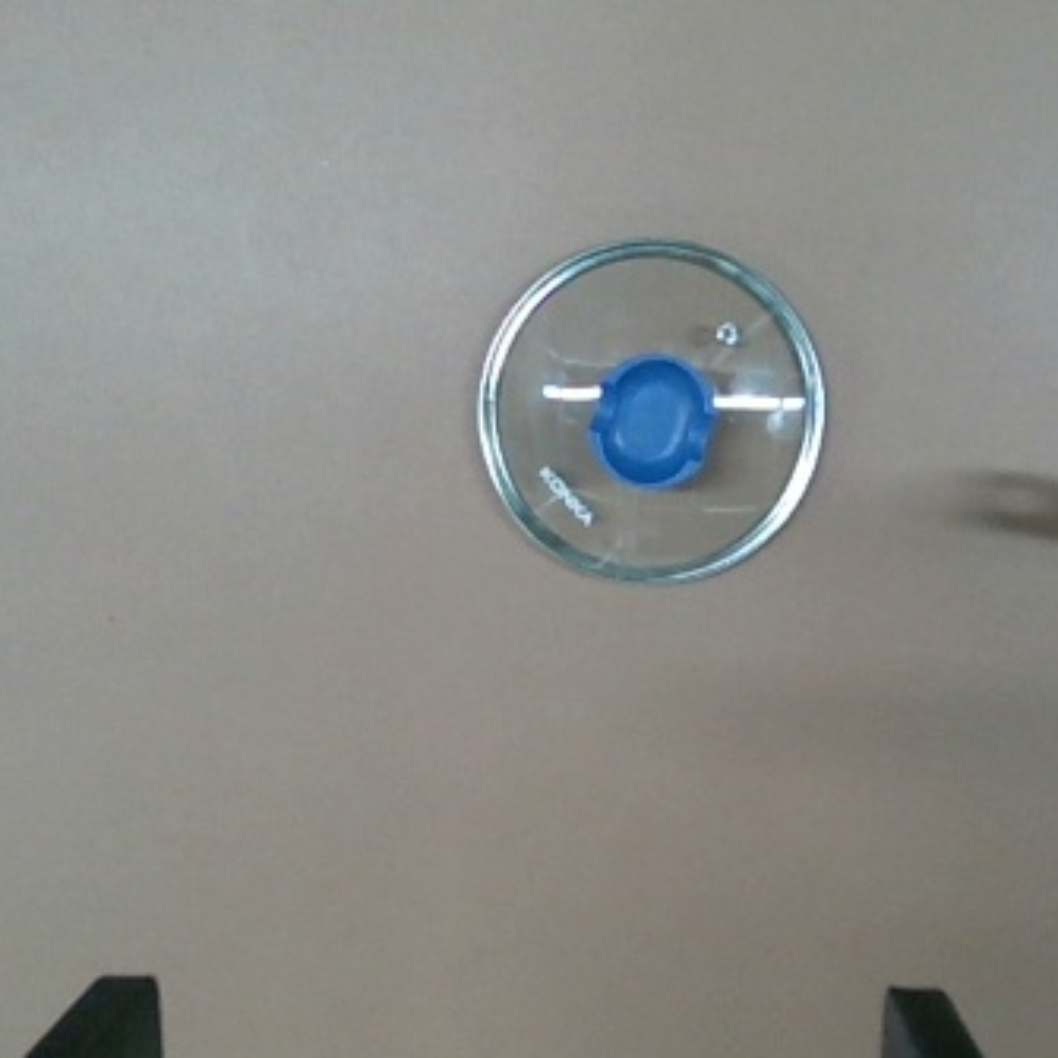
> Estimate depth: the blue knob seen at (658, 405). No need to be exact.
Roughly 56 centimeters from the viewpoint.
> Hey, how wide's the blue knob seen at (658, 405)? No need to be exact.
5 centimeters or so.
